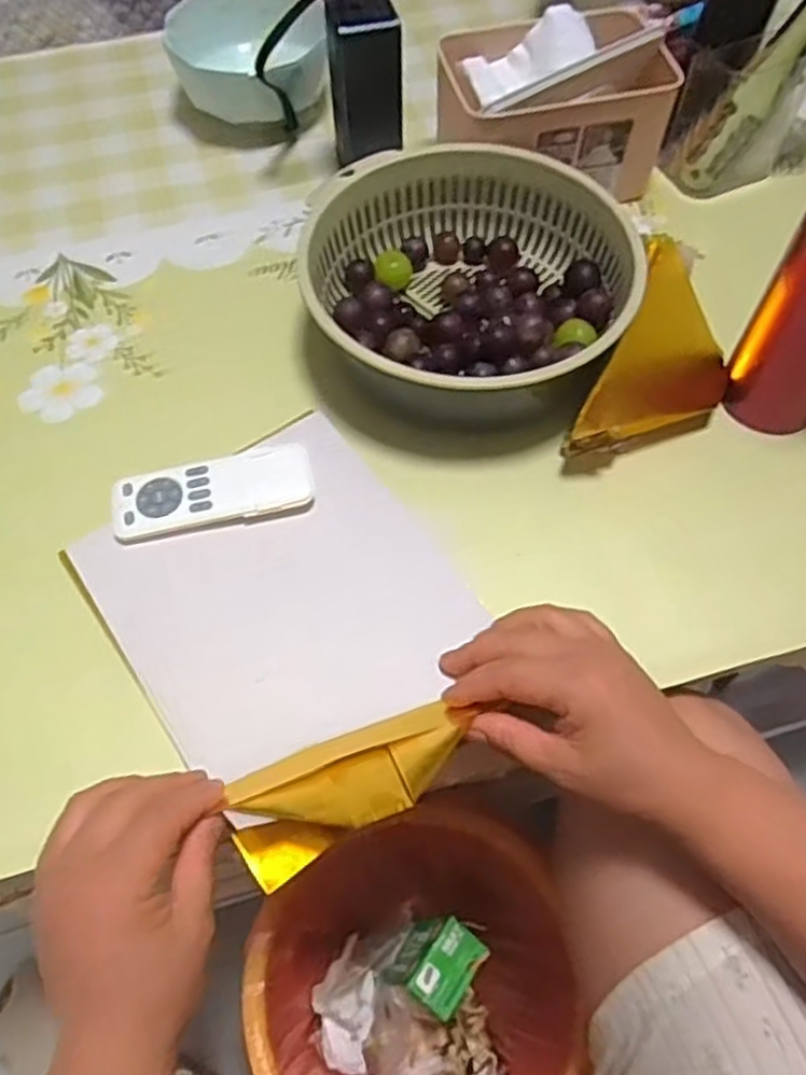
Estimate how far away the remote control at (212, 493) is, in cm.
50.8
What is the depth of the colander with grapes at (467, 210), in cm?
56.3
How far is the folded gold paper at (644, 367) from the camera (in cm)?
53.9
